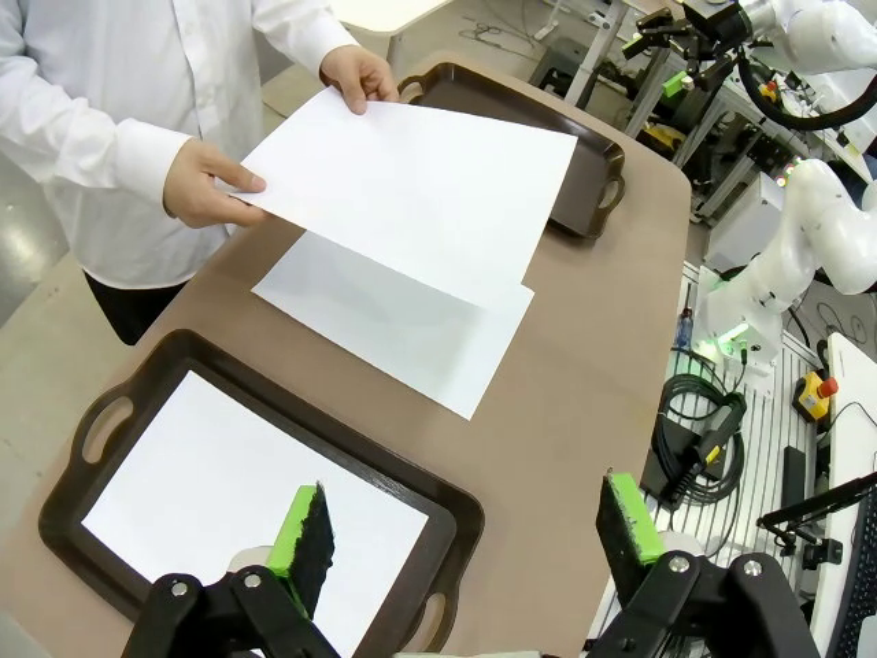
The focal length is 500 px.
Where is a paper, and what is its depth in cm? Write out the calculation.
Location: (443, 343)
Edge pixels: (297, 240), (502, 356)
Apparent size = sqrt((502 - 297)**2 + (356 - 240)**2) = 236 px
Actual size ~ 29.7 cm
Depth = focal length * actual size / apparent size = 500 * 29.7 / 236 = 62.9 cm
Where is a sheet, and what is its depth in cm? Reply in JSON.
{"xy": [443, 195], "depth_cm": 42.3}
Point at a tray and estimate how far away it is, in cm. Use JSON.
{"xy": [592, 191], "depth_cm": 78.8}
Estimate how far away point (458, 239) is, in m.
0.400
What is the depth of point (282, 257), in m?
0.593
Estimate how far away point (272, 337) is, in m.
0.540
